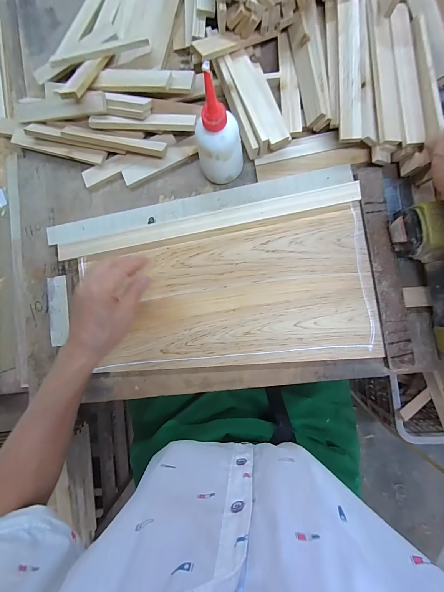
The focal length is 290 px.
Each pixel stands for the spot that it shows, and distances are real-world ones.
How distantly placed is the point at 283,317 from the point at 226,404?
193mm

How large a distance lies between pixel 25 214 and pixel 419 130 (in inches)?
23.38

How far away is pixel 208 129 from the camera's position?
1.127ft

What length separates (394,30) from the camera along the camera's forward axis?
1.297ft

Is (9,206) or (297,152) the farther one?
(9,206)

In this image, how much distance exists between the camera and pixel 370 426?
1046mm

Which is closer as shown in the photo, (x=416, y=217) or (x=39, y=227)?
(x=416, y=217)

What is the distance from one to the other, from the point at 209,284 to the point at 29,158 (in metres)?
0.365

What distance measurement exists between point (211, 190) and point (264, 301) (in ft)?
0.634

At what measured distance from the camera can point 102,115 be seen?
429 mm

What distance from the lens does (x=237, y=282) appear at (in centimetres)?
42.3

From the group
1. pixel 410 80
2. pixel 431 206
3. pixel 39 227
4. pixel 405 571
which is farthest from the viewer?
pixel 39 227

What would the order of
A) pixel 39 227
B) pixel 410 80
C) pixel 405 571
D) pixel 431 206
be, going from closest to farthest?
1. pixel 405 571
2. pixel 431 206
3. pixel 410 80
4. pixel 39 227

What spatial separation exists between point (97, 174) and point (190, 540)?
47.8cm

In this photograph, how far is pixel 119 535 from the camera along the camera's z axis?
23.8 cm

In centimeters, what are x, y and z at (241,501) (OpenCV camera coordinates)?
(1.7, 18.5, 25.9)

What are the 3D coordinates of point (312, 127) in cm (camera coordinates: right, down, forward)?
(13.2, -24.8, 42.3)

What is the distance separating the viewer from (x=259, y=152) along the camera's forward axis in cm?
41.1

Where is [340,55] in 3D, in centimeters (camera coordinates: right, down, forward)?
(16.2, -32.9, 39.4)

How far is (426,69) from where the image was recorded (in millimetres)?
377

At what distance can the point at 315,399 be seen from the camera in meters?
0.483

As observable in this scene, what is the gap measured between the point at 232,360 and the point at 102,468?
0.716 metres

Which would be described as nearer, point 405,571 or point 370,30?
point 405,571
